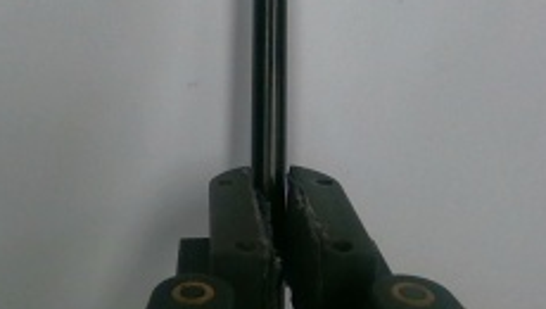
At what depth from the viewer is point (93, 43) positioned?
0.394 ft

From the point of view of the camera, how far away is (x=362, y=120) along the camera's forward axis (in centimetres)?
12.4

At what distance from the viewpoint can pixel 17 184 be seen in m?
0.12

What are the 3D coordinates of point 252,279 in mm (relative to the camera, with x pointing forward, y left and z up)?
(74, 3, -18)

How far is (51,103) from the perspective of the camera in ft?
0.39

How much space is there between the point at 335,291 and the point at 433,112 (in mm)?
65

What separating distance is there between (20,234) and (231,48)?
2.60 inches

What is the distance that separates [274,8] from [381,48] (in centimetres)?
2.8

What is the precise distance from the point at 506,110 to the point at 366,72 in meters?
0.03

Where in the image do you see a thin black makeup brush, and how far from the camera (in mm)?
(267, 72), 115 mm

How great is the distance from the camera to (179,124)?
0.12m

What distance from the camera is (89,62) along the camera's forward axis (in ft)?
0.39

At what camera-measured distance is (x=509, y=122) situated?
0.13 meters

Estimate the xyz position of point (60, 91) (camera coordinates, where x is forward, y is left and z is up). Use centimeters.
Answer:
(11.9, 5.0, 1.5)

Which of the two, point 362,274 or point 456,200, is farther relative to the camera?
point 456,200

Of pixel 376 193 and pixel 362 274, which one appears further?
pixel 376 193

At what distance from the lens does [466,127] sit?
0.411 ft
